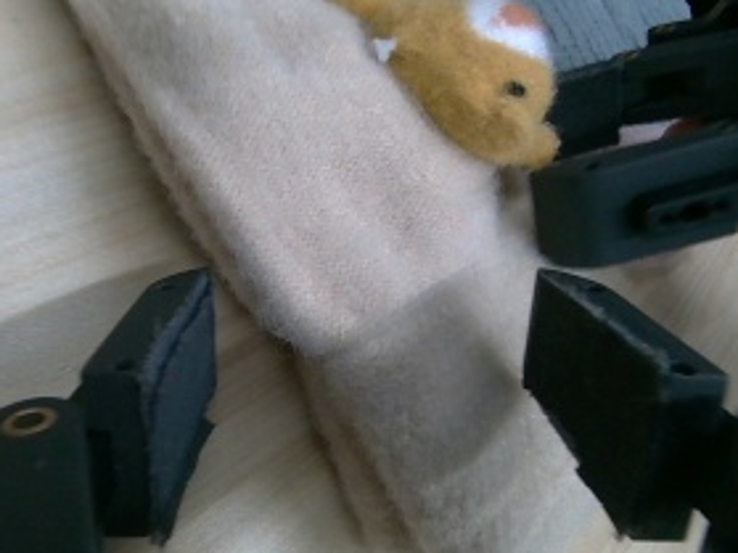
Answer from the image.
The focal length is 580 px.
What is the true 3D distance from the spot at pixel column 424, row 395 to the point at column 728, row 138? 7.8 centimeters
What depth would a depth sensor at the camera report for the spot at pixel column 424, row 395? 11.4 centimeters
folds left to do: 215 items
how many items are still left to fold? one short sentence there are 215 items left to fold.
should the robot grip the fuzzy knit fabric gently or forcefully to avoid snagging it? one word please gently
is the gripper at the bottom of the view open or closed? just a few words it's open
So how far away from us is the point at column 25, row 104 in this picture? 10.9 centimeters
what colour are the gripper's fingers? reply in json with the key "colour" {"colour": "black"}
